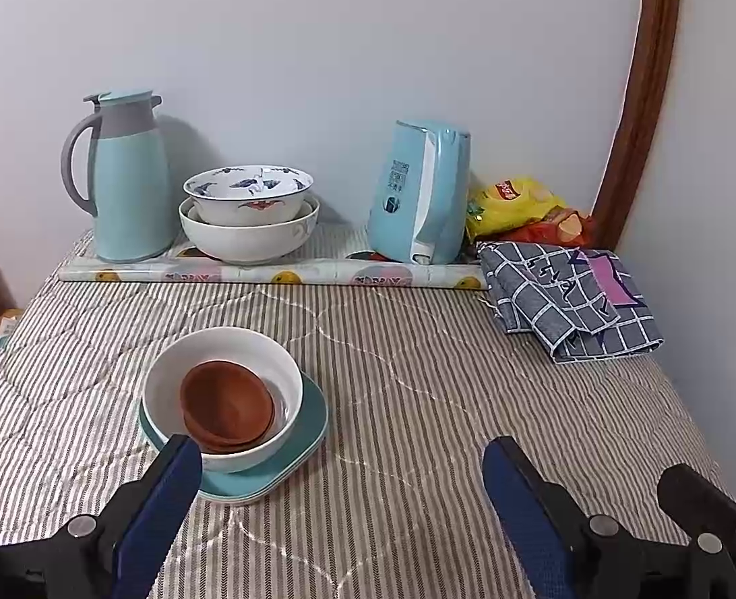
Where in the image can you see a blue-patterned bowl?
[249, 192]

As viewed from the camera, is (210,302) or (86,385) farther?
(210,302)

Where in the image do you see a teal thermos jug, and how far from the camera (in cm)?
(127, 179), 46.5 cm

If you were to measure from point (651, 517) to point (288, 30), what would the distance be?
76.2 centimetres

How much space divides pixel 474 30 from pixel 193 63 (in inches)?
17.23

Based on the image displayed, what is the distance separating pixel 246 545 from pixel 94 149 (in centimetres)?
50.2

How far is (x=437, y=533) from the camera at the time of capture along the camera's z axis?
0.934 feet

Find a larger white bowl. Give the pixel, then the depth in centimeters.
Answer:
(249, 239), 48.1 centimeters

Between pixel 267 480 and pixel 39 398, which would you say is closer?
pixel 267 480

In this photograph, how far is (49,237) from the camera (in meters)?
0.60

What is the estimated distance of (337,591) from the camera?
0.24 metres

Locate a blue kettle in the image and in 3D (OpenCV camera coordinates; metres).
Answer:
[420, 192], at (0.070, -0.141, 0.532)

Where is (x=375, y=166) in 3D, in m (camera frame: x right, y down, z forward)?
(0.013, -0.218, 0.659)

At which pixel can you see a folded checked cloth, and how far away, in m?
(572, 300), 0.529 m

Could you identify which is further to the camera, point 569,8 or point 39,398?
point 569,8

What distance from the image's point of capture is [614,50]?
0.57 metres

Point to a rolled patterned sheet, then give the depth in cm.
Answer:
[276, 271], 51.3 cm

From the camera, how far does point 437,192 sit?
0.48 m

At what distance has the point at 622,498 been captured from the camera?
12.63 inches

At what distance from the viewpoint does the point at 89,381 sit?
0.35m

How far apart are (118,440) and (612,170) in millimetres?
901

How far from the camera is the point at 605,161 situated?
2.323 feet

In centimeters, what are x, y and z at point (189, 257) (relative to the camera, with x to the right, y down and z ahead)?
(-24.6, -6.1, 53.4)
